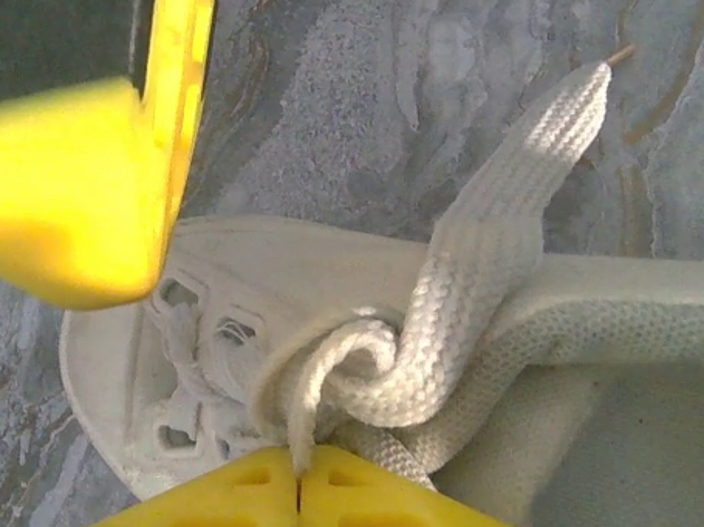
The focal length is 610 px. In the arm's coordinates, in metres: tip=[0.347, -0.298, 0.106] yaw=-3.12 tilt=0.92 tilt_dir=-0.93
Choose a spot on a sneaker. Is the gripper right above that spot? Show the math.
Sneaker: pixel (457, 357)
Going straight down, the gripper lands at: (499, 458)
Gap right in the image ≈ 0.022 m (measured in the arm's xy plane; from this camera angle, the point appears left of the landing spot)
Gap up in the image ≈ 0.020 m
Image right, in the arm's axes = (cos(yaw), sin(yaw)) = (cos(-3.12), sin(-3.12)) = (-1.000, -0.022)
Image up, in the arm's axes = (-sin(yaw), cos(yaw)) = (0.022, -1.000)
Move = gap right * image right + gap up * image up = 0.022 * (-1.000, -0.022) + 0.020 * (0.022, -1.000) = (-0.022, -0.020) m
Target = tip + move = (0.347, -0.298) + (-0.022, -0.020) = (0.325, -0.318) m
Length of the move = sqrt((-0.022)^2 + (-0.020)^2) = 0.030 m
Lined up (within 0.02 m)? 0.030 >= 0.02, so no
